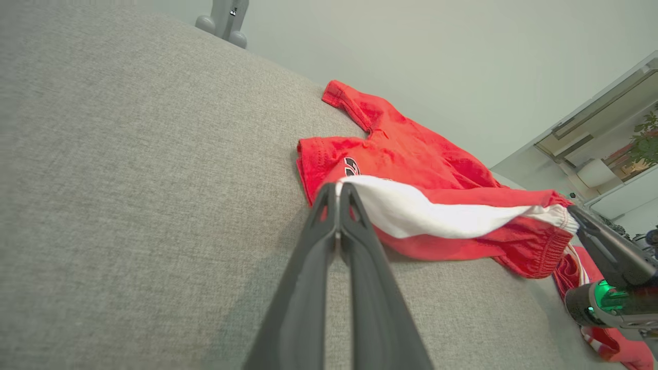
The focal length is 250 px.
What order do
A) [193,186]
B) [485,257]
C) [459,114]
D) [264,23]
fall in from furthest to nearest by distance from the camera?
[459,114]
[264,23]
[485,257]
[193,186]

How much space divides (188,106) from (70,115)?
63 mm

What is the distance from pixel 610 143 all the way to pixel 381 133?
4497 mm

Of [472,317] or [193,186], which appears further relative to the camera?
[472,317]

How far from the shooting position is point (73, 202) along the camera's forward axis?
0.106 m

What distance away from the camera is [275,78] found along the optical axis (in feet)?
0.861

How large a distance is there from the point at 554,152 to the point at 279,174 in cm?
426.1

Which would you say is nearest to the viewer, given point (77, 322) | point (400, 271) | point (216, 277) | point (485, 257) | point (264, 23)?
point (77, 322)

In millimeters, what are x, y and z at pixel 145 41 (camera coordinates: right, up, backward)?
(-149, 108, -195)

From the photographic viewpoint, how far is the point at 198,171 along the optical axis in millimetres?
146

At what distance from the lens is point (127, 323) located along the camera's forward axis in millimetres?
93

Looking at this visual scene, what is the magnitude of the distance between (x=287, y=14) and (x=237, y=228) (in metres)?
0.529

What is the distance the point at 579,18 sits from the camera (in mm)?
546

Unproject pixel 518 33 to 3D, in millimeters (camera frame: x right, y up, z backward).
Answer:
(443, 335, -570)

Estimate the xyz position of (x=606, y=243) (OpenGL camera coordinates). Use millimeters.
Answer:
(252, -62, -215)

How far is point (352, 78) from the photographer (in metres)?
0.627

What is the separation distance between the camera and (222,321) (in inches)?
4.30

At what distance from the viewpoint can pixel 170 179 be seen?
0.135 meters

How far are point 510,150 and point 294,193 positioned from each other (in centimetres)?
92.5

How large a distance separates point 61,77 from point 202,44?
12.6 cm

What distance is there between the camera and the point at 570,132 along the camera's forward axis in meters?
2.993

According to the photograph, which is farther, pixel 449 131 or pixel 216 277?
pixel 449 131

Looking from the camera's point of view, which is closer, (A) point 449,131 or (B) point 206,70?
(B) point 206,70
